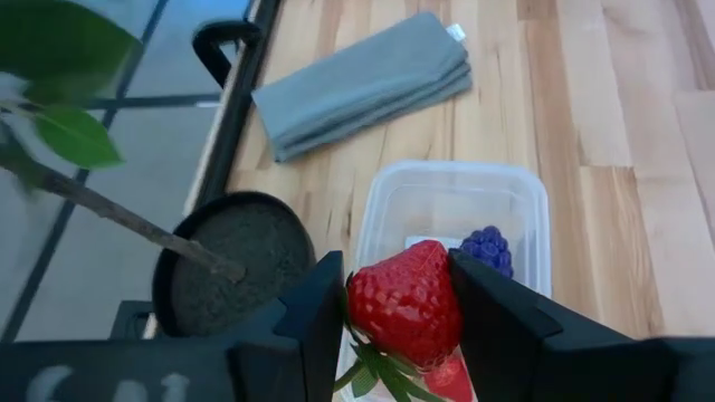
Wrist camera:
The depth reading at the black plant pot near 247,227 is 283 millimeters.
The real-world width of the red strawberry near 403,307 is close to 26 millimeters.
